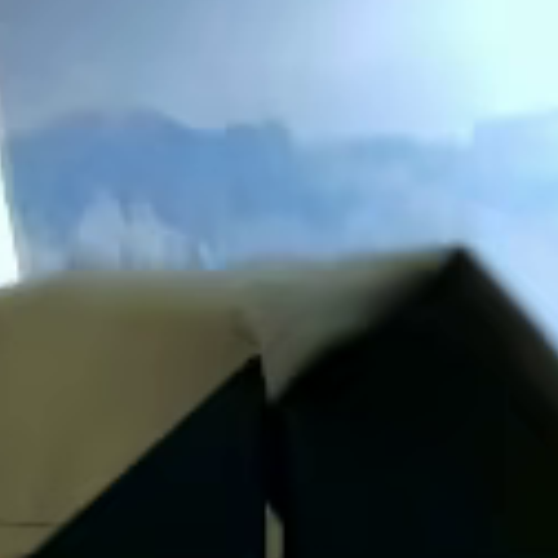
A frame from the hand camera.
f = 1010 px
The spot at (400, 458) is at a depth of 12.8 cm.
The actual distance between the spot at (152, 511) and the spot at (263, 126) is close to 19.7 cm.
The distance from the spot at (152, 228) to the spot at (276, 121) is 5.7 cm.
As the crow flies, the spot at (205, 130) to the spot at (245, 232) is 3.4 cm.
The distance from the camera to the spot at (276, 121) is 29.3 cm.
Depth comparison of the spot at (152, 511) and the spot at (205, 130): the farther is the spot at (205, 130).
